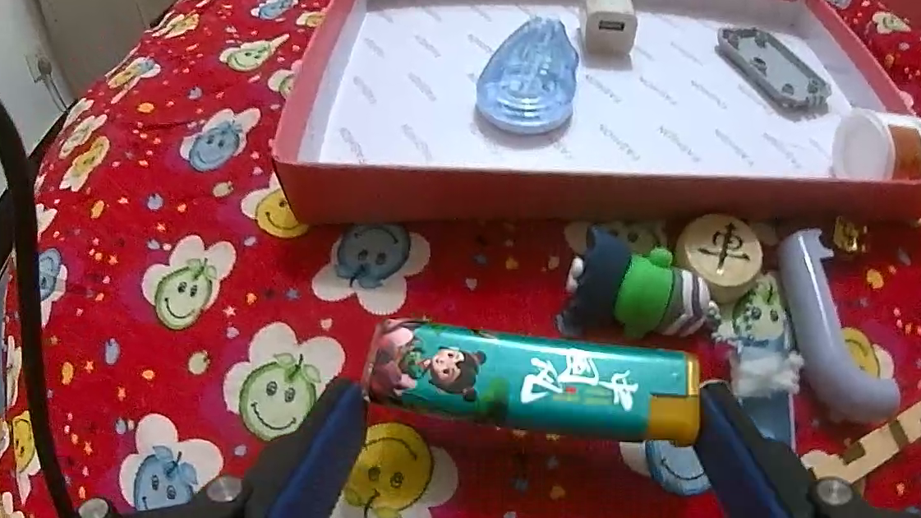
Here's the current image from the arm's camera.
Prompt: Any idea how wide the teal cartoon lighter at (x=503, y=379) is? Tell me briefly.
Response: That'd be about 0.021 meters.

Prompt: Work out how far the teal cartoon lighter at (x=503, y=379) is from the camera's viewpoint. Tell me briefly.
Response: I'd estimate 0.111 meters.

